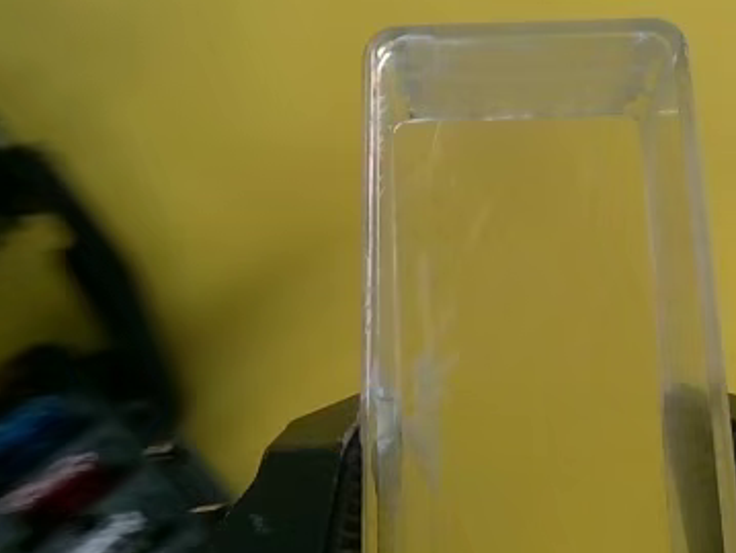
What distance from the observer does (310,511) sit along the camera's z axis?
6.9cm

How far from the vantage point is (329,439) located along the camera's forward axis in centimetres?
7.8

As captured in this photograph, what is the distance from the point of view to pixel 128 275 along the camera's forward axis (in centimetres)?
20.6

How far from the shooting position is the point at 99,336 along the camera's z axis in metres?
0.22

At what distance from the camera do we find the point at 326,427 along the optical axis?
0.274 ft

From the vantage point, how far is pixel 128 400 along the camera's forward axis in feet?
0.65

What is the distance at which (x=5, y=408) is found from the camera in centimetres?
19.3

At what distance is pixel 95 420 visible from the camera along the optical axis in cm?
18.8
